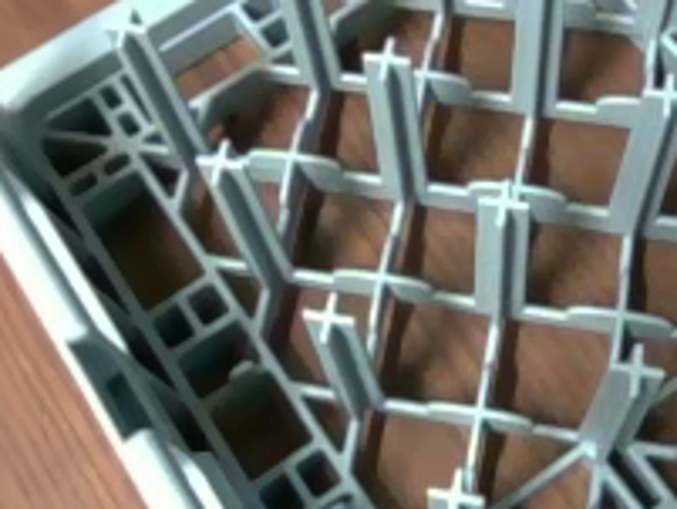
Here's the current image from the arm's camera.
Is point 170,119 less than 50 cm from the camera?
yes
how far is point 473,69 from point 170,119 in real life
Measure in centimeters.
11.3
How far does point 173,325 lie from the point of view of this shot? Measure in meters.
0.366
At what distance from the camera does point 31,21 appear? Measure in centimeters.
43.9
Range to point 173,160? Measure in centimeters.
38.3
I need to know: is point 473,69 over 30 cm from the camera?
yes
